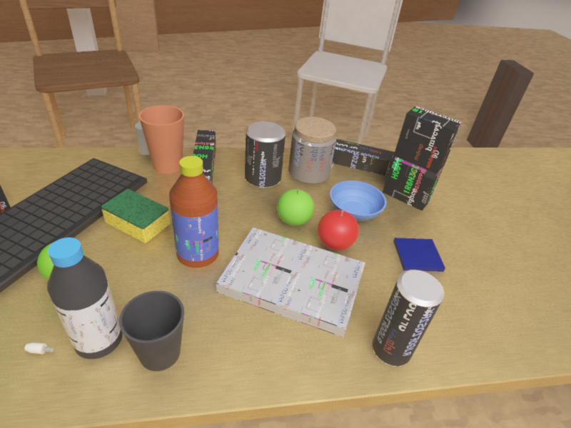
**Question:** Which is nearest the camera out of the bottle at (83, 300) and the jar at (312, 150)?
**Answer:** bottle

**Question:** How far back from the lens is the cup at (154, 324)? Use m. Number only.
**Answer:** 0.508

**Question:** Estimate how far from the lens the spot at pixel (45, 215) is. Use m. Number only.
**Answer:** 0.655

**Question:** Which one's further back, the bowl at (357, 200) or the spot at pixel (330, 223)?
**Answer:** bowl at (357, 200)

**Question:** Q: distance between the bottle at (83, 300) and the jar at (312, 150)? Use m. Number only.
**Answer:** 0.475

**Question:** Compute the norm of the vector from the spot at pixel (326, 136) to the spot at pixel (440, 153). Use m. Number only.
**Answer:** 0.203

